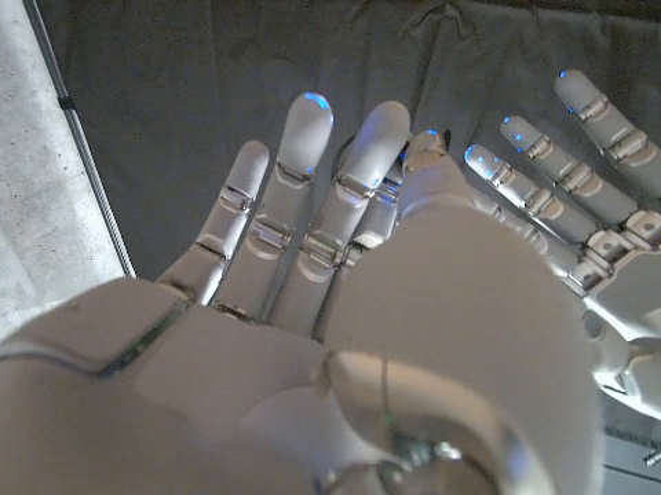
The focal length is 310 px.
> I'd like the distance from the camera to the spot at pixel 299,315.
Looks like 4.3 in.
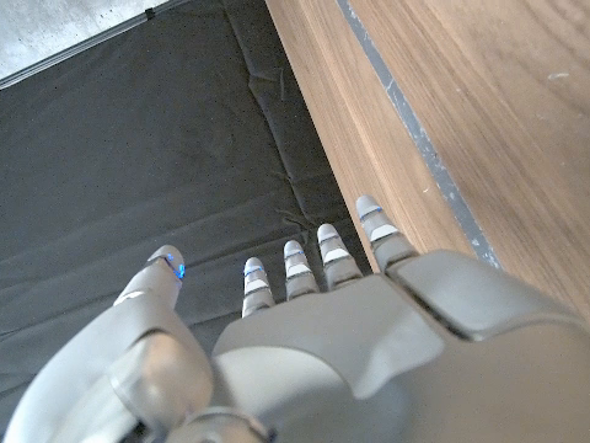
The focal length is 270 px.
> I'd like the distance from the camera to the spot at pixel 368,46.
Looks like 11.9 in.
